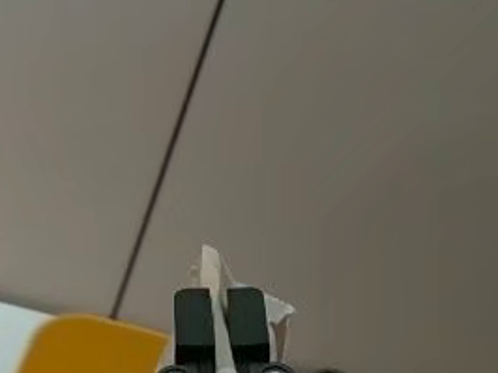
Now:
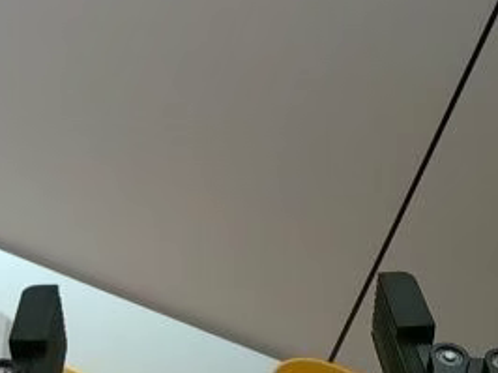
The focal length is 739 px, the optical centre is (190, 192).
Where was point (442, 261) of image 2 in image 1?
[213, 197]
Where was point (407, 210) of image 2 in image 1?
[173, 150]
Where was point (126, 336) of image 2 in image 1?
out of view
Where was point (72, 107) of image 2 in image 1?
out of view
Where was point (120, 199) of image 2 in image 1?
out of view
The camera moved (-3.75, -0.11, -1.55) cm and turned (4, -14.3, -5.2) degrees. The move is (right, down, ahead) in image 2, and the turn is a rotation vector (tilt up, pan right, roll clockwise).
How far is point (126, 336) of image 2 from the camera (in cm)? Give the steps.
Match in image 1: out of view, so can't triangulate
Depth by eye ≈ 56.7 cm
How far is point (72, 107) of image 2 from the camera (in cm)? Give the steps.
Match in image 1: out of view, so can't triangulate
Depth by eye ≈ 56.4 cm
